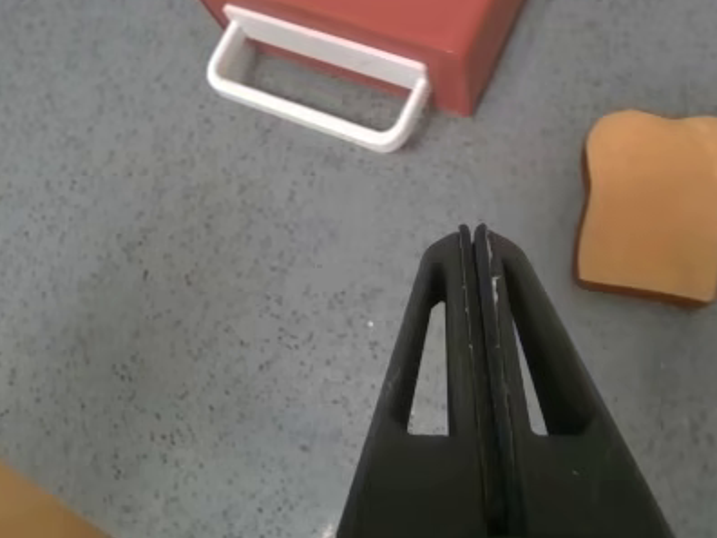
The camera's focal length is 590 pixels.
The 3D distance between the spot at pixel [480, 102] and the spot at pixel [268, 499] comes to 29.6 centimetres.
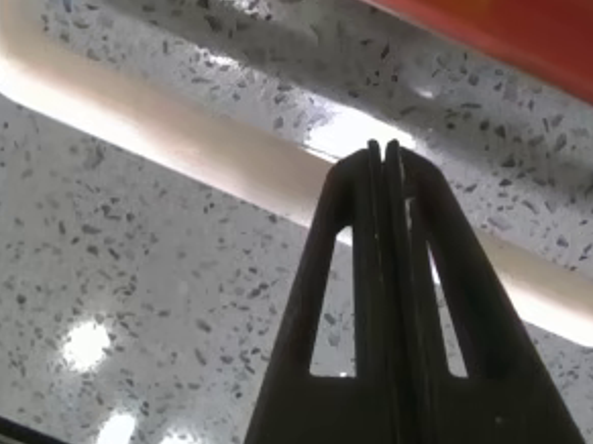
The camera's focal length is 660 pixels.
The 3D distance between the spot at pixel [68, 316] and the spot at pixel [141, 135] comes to 10.3 centimetres.
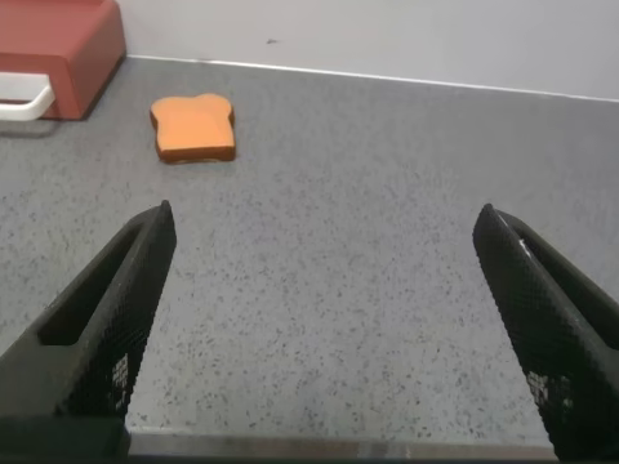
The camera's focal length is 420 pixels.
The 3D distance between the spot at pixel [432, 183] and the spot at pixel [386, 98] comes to 20.6 centimetres.
